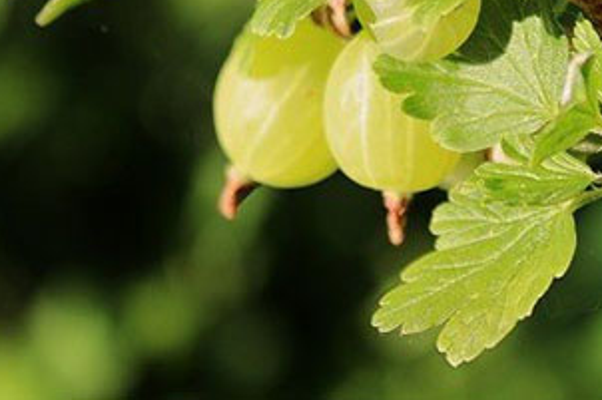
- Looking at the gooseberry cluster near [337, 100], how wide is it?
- About 2.8 centimeters.
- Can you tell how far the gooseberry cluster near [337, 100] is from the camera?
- It's 29.4 centimeters away.
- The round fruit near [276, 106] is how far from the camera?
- Close to 31.1 centimeters.
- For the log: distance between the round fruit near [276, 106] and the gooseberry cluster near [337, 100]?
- approx 1.9 centimeters
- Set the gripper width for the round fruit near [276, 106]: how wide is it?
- Best guess: 1.3 centimeters.
